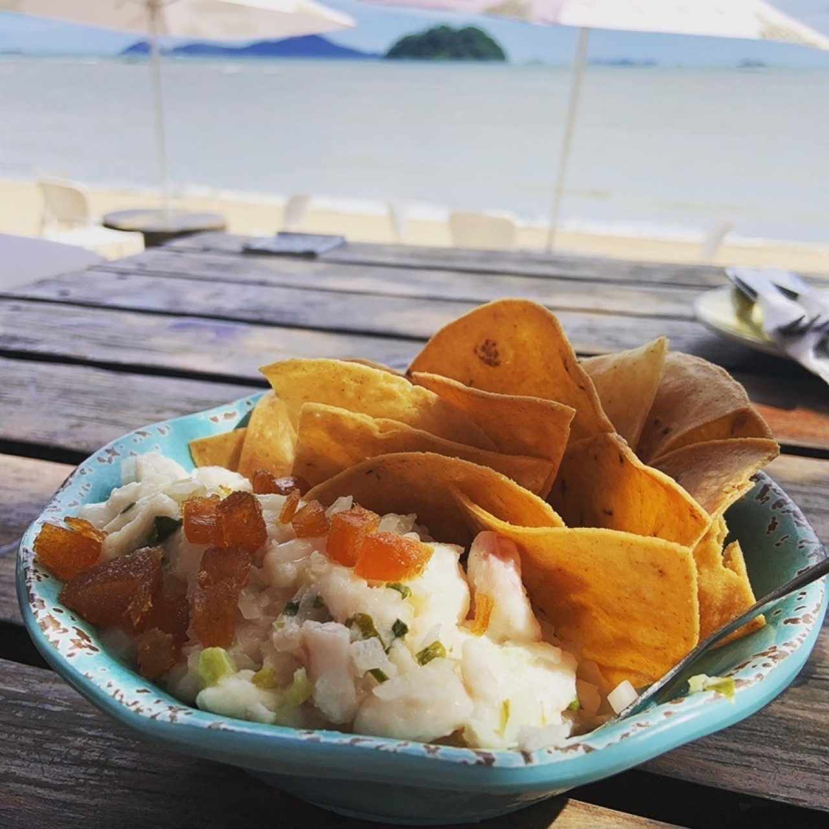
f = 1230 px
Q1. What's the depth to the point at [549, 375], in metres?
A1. The depth is 0.816 m.

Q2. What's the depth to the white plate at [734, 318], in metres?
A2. The depth is 1.035 m.

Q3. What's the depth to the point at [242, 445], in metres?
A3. The depth is 0.829 m.

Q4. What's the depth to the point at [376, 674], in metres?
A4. The depth is 0.720 m.

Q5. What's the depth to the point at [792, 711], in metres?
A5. The depth is 0.771 m.

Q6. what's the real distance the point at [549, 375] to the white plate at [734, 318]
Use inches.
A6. It comes to 11.4 in.

